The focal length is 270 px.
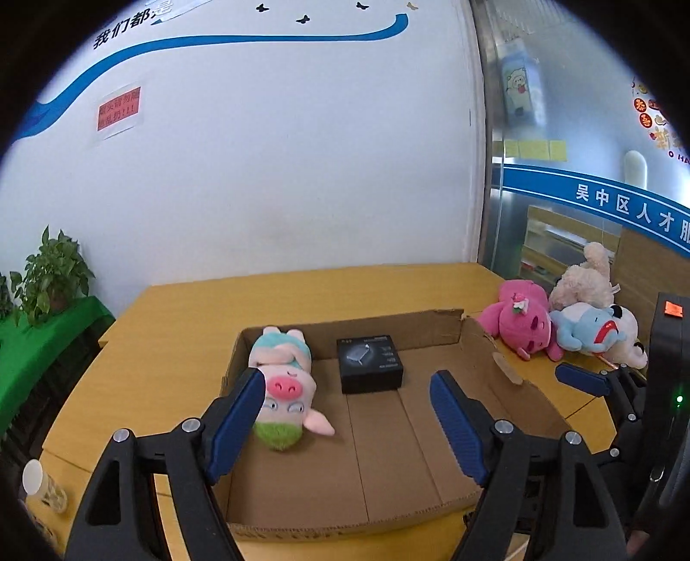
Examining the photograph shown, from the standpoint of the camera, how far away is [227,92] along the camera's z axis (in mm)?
614

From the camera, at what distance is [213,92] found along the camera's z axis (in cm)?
60.2

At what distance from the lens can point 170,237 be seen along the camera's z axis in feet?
2.606

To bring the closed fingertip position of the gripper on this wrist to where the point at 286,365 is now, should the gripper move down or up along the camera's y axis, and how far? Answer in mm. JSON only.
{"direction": "down", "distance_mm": 55}

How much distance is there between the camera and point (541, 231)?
2.389ft

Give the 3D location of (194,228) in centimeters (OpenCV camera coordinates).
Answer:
(-53.7, -25.0, 80.2)

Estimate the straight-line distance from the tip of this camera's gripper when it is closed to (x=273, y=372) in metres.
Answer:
0.215

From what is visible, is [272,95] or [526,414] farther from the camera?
[272,95]

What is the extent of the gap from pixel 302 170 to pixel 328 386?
0.684 metres

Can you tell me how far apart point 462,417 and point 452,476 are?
0.934 feet

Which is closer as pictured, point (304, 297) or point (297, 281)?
point (304, 297)

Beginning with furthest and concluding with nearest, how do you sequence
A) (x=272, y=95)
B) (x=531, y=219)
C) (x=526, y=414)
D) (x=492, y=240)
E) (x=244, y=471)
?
(x=492, y=240) → (x=531, y=219) → (x=272, y=95) → (x=526, y=414) → (x=244, y=471)

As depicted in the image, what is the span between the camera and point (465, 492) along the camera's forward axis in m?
0.240

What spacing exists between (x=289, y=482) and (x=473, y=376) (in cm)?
35.8

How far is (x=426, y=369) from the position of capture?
46.2 centimetres

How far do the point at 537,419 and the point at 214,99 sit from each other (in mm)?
1153

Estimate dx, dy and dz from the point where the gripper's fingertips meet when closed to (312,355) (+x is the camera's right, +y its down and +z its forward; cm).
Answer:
(-6.3, 7.2, 35.9)

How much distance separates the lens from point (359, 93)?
0.697 metres

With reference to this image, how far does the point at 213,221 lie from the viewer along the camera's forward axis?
809mm

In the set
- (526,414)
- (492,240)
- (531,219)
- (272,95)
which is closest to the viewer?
(526,414)

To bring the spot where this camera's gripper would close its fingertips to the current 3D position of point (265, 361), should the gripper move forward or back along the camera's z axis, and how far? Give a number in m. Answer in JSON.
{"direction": "forward", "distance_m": 0.205}

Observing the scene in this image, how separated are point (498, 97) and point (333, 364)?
1.147m

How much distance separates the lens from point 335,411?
37.9 centimetres

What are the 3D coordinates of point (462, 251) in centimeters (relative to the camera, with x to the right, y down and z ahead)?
(48.6, -19.7, 102.8)

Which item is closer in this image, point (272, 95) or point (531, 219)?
point (272, 95)

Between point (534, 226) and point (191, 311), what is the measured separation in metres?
1.165

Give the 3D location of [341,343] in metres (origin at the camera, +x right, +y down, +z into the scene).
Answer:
(-0.009, 0.078, 0.465)
